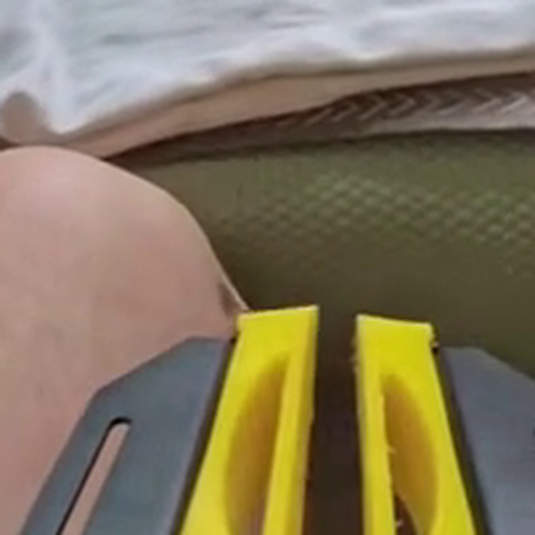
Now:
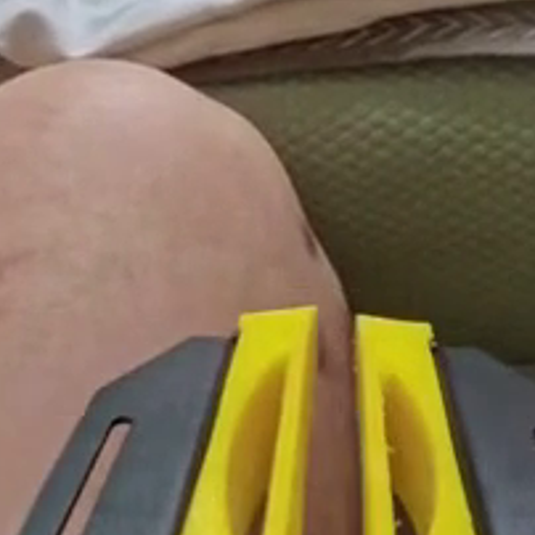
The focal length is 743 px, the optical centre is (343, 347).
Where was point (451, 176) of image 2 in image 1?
[408, 242]
